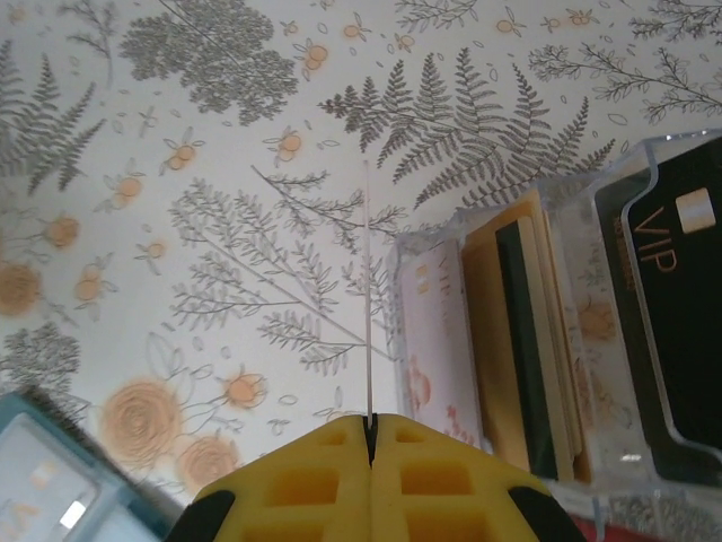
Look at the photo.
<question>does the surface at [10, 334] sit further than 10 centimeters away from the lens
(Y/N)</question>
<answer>Y</answer>
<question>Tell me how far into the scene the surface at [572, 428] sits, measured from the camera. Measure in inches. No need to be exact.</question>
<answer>5 inches</answer>
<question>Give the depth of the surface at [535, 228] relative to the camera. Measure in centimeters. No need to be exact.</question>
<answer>15 centimeters</answer>
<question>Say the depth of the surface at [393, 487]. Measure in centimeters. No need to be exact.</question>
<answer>6 centimeters</answer>
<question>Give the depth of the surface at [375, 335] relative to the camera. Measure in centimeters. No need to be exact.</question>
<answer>22 centimeters</answer>
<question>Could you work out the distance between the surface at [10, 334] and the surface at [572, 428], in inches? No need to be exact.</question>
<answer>11 inches</answer>
